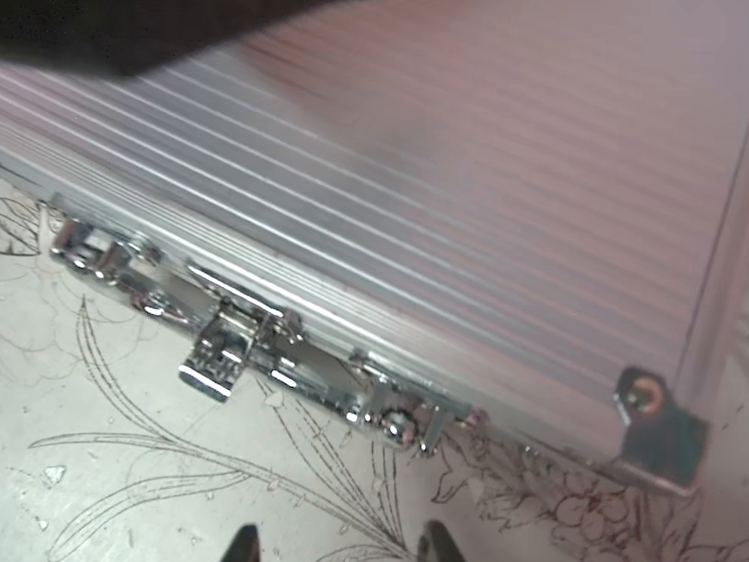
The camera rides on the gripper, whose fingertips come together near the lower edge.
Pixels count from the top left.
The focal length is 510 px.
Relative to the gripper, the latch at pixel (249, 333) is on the left.
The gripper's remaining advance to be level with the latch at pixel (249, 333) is 0.048m.
